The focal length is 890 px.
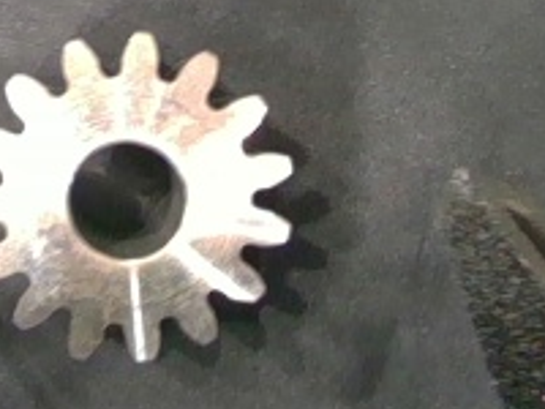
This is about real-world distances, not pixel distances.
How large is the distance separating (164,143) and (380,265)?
46 millimetres

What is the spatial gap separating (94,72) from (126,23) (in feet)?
0.071

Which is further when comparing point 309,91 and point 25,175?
point 309,91

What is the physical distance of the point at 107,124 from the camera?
11.1 cm

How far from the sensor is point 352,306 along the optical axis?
144 millimetres

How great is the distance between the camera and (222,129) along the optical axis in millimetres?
115

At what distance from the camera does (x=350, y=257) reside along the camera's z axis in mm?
143

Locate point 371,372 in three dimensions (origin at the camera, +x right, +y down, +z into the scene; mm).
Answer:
(15, 27, 146)

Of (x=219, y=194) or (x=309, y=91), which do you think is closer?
(x=219, y=194)

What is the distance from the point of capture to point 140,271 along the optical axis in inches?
4.49

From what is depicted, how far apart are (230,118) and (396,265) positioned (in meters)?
0.043

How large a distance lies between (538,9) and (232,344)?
0.068 meters

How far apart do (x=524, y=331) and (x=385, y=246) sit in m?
0.037

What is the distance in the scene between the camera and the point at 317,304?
5.62 inches

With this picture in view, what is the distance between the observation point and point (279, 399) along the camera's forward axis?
5.66 inches

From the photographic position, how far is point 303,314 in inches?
5.61

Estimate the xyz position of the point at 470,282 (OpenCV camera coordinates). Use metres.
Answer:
(0.025, 0.010, 0.126)

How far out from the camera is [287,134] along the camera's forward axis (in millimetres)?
138

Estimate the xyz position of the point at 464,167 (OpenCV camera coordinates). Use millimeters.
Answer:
(28, -6, 145)

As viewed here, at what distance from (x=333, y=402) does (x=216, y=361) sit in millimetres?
20
